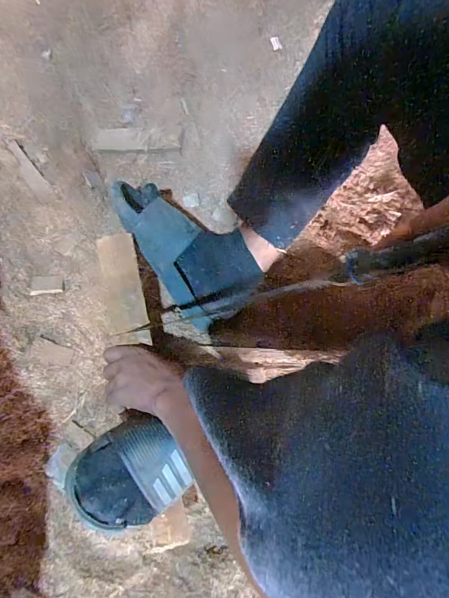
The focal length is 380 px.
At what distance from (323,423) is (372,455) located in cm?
3.2

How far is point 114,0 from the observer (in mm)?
770

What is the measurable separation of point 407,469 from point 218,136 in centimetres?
66.4

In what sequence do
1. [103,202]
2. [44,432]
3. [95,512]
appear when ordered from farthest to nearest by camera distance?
[103,202]
[44,432]
[95,512]

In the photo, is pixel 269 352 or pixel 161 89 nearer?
pixel 269 352

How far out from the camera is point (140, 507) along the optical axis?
1.309ft

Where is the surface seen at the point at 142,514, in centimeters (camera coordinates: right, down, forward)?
(-8.6, 22.6, 40.0)

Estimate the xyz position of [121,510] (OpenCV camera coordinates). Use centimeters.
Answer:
(-10.6, 21.7, 39.2)

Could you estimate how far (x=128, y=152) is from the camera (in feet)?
2.346

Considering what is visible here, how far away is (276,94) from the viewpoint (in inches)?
29.07

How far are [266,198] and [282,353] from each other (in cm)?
22.4

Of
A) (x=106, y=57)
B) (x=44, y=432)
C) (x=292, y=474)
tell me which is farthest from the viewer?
(x=106, y=57)

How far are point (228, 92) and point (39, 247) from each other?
18.07 inches

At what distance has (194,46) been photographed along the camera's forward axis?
762 mm

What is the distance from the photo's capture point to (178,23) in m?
0.774

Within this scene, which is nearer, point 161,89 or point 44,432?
point 44,432

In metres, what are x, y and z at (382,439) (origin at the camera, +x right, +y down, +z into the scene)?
(0.087, 0.078, 0.211)

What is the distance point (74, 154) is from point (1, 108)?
0.174 metres

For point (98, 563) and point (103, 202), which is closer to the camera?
point (98, 563)

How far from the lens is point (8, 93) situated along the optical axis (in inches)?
28.75

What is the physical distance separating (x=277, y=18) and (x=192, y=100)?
0.262m

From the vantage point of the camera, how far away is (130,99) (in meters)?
0.737

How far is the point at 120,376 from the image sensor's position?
1.517 ft
